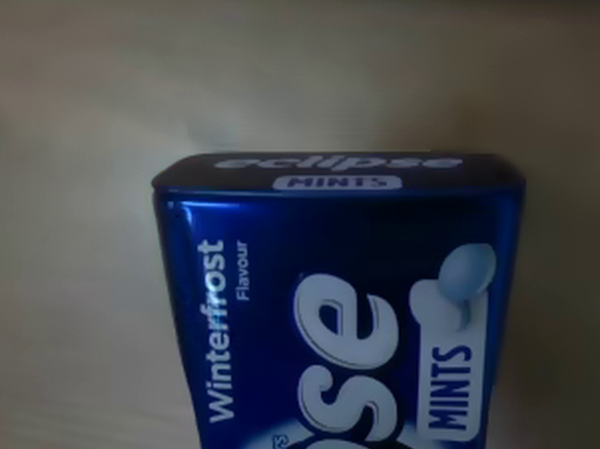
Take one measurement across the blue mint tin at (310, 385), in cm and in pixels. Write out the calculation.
True span: about 3.4 cm
Edge pixels: (188, 385), (493, 385)
Apparent span = 493 - 188 = 305 px
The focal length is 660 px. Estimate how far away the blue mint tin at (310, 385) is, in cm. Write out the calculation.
Distance = focal length * true span / apparent span = 660 * 3.4 / 305 = 7.4 cm
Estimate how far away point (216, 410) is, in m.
0.074
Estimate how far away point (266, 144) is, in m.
0.193
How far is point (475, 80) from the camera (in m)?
0.189
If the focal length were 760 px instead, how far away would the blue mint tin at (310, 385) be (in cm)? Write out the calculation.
Distance = focal length * true span / apparent span = 760 * 3.4 / 305 = 8.5 cm
